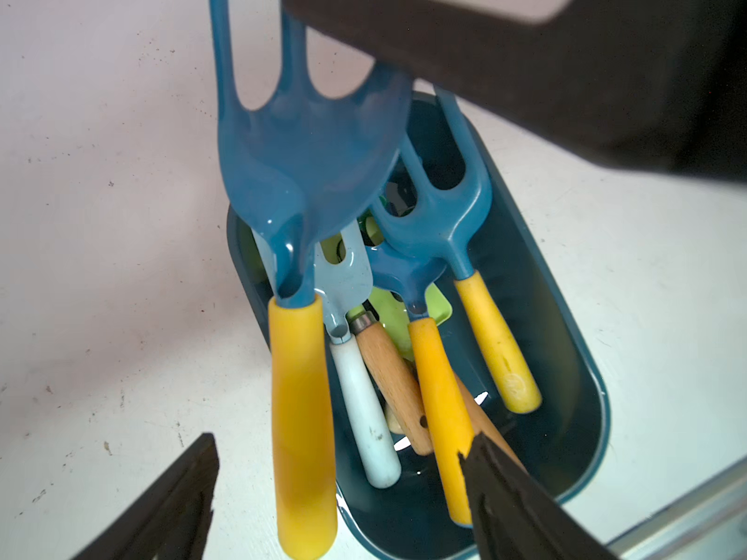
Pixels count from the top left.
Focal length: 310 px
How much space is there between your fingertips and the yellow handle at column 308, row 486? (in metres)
0.026

